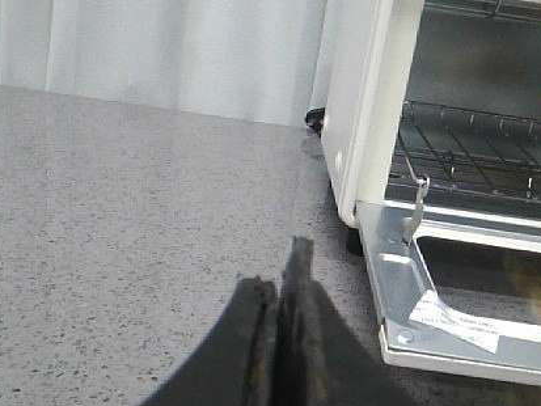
Point <38, 54> is at a depth of 753 mm.
From point <38, 54> to point <389, 33> it is 517 mm.
Of point <358, 321> and point <76, 201>, the one nearer the lens is point <358, 321>.
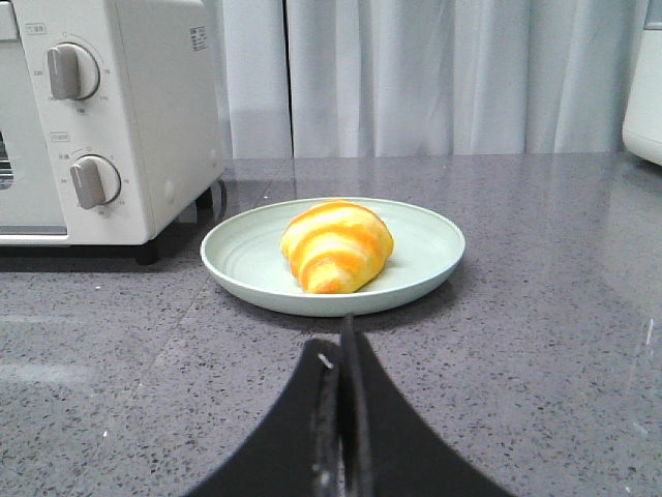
Point <603, 271> is at a depth of 381 mm.
From point <174, 96> to point <196, 86> it is 58 mm.
Of point <129, 200> and point <196, 86>, the one nearer the lens is point <129, 200>.
